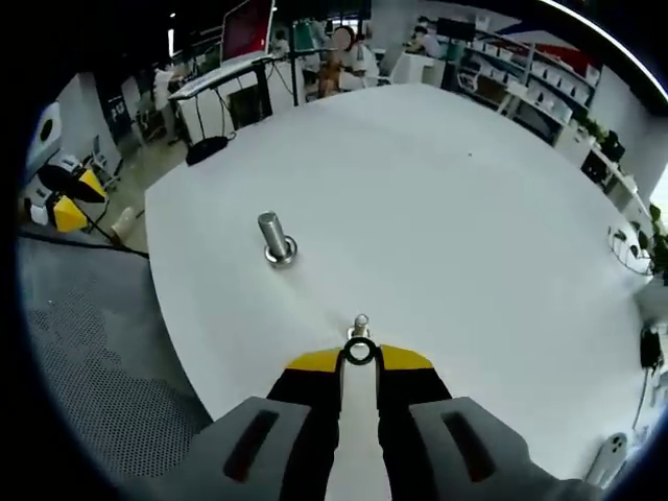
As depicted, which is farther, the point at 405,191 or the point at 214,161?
the point at 214,161

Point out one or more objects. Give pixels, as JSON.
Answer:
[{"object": "small washer", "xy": [359, 352]}, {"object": "slim stud", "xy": [360, 326]}]

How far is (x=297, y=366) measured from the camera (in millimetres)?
83

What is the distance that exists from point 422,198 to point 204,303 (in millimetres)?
316

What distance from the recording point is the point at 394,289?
0.223 meters

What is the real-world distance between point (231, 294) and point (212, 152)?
377 millimetres

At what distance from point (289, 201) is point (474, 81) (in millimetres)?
4381

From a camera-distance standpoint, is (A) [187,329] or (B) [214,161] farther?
(B) [214,161]

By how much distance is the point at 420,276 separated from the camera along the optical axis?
9.10 inches

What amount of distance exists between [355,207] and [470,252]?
0.161 meters

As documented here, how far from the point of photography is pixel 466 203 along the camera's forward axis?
30.1cm

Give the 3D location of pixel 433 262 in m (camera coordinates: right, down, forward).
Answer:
(0.096, 0.014, 0.241)

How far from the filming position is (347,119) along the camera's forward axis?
469mm

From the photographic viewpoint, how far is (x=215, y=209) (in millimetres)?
295

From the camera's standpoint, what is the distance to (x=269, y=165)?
0.354 metres

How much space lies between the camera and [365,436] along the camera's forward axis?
5.50 inches

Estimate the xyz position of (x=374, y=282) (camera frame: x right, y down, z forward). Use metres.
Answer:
(0.025, 0.033, 0.227)

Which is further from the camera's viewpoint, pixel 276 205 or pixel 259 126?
pixel 259 126
